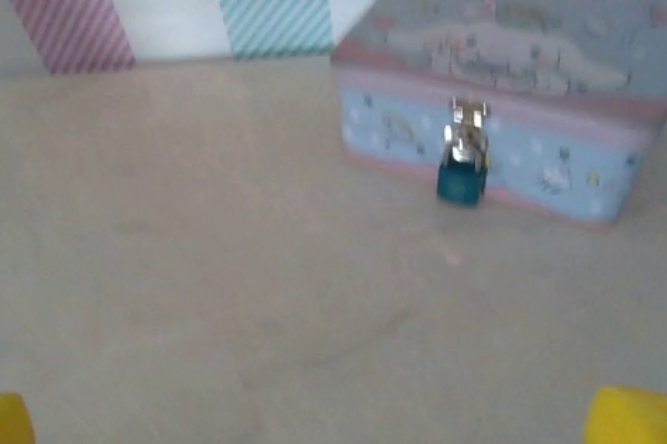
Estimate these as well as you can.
Operator: The cartoon tin box @ (516,55) — how far ahead of the fingertips along the approach axis? A rough figure will do.
Robot: 237 millimetres
Operator: need to line up on the cartoon tin box @ (516,55), how much each way
A rough figure will do.
Robot: 115 millimetres right; 16 millimetres up
